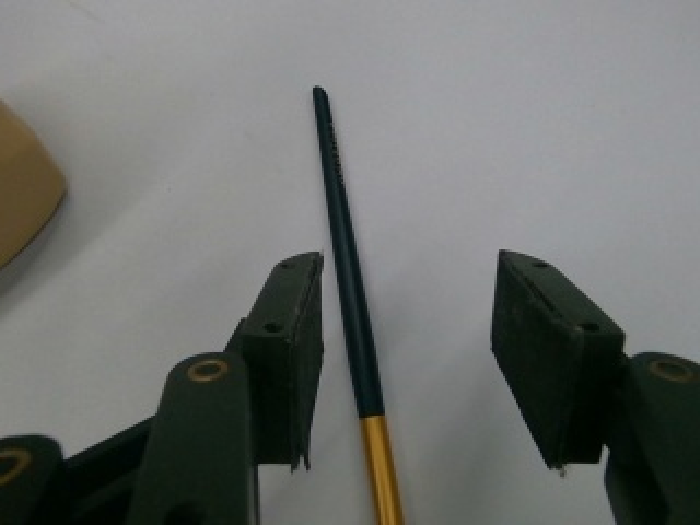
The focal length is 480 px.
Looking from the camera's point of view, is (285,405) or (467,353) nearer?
(285,405)

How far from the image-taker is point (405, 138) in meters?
0.16

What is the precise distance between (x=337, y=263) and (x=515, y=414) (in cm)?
6.7

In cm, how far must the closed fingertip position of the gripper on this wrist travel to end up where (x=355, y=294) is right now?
3.1

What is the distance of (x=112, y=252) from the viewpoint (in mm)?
154

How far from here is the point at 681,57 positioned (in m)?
0.16

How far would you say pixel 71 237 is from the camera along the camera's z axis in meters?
0.16

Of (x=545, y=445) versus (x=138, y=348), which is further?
(x=138, y=348)

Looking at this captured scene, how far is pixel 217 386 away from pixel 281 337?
1.1 centimetres

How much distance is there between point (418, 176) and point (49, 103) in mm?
136

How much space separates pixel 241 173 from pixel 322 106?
36mm

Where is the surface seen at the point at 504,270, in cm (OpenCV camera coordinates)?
(3.1, 0.2, 9.4)

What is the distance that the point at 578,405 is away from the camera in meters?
0.07

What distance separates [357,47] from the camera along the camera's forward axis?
0.17 metres

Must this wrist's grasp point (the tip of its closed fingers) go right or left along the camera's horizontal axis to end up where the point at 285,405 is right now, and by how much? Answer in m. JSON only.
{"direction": "left", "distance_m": 0.022}

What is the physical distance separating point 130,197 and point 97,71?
0.181 feet

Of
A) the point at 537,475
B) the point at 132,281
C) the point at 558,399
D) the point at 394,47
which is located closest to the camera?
the point at 558,399

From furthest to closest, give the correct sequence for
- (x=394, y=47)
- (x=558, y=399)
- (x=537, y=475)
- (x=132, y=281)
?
(x=394, y=47) → (x=132, y=281) → (x=537, y=475) → (x=558, y=399)

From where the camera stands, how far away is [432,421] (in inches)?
5.26

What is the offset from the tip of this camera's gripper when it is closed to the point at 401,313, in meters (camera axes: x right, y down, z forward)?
(0.004, 0.008, 0.030)

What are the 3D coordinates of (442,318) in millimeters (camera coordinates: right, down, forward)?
(28, 17, 142)

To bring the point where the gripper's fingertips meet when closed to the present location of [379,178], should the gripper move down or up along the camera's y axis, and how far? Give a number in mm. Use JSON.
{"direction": "up", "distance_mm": 35}

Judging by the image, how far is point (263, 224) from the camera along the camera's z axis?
0.15 meters

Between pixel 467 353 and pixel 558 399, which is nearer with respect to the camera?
pixel 558 399

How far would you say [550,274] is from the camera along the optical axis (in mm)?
87

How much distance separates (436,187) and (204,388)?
4.28 inches

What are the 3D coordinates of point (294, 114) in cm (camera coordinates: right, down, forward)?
(-1.9, -5.1, 16.5)
